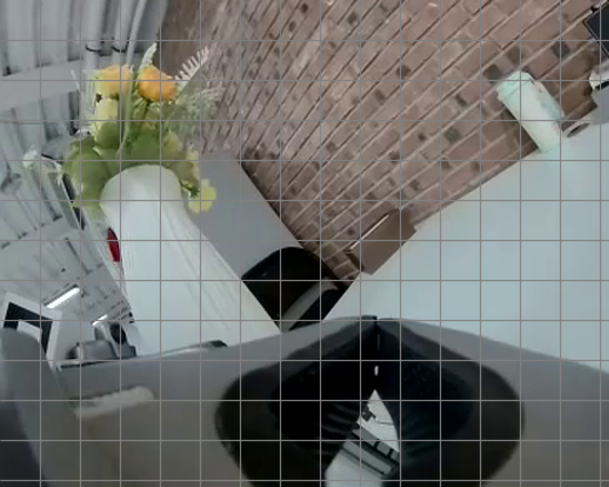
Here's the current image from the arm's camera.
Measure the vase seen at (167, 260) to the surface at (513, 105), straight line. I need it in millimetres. 665
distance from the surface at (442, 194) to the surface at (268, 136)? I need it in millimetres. 761
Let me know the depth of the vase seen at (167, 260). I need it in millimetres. 179
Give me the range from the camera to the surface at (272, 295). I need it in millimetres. 929
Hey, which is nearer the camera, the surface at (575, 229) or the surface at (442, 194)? surface at (575, 229)
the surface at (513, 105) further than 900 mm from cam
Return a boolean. False
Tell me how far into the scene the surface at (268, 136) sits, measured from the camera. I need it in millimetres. 1043
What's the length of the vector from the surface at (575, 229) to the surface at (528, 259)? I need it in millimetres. 75
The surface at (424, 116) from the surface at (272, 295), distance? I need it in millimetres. 788
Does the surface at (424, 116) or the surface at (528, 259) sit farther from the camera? surface at (424, 116)
